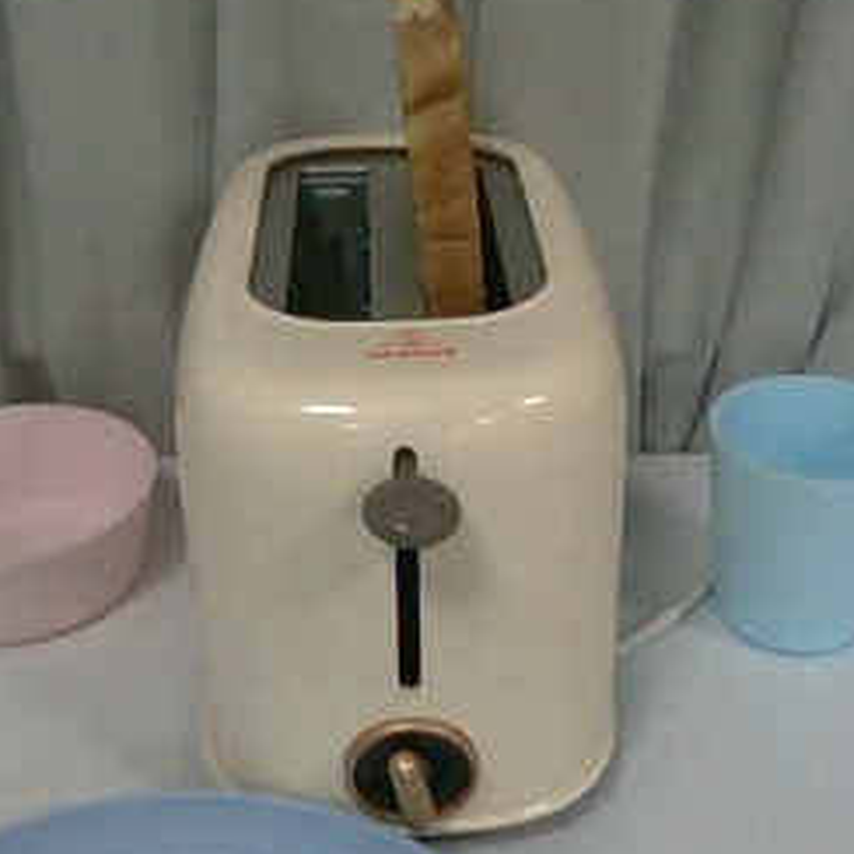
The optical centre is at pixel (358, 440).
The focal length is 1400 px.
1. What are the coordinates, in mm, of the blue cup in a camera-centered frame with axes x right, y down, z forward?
(161, 42, 477)
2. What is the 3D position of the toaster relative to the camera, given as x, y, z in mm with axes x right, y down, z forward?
(10, 9, 347)
